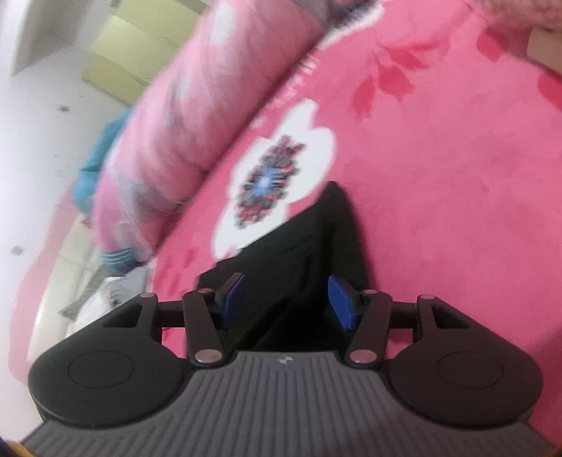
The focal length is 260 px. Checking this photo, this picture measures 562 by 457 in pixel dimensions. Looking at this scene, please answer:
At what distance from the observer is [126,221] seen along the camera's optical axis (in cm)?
65.8

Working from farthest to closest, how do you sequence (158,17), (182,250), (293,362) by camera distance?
(158,17) > (182,250) > (293,362)

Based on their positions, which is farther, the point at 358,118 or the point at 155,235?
the point at 155,235

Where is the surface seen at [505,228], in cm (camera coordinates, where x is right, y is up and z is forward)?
(12.0, -0.5, 10.8)

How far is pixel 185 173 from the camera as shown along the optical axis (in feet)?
1.83

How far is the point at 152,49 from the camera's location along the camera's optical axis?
1496mm

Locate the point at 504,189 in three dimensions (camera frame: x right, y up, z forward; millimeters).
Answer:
(129, 19, 116)

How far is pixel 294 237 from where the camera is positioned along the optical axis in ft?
0.70

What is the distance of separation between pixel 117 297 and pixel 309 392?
79.9cm

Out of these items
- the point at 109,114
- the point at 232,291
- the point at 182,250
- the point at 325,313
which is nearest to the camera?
the point at 232,291

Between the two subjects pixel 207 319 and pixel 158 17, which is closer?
pixel 207 319

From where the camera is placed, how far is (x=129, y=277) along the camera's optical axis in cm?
70.1

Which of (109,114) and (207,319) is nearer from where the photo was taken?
(207,319)

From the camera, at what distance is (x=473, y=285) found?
0.11 meters

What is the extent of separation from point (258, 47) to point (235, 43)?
43 millimetres

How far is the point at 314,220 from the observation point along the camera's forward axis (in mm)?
205

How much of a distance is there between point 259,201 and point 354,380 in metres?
0.30

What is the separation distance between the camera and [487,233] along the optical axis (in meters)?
0.12

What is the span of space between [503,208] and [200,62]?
0.54 m

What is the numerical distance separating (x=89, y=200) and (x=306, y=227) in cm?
91.9

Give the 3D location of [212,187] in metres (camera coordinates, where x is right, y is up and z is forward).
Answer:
(-0.153, 0.067, 0.522)

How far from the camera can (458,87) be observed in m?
0.17

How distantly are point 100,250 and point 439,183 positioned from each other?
3.073 ft
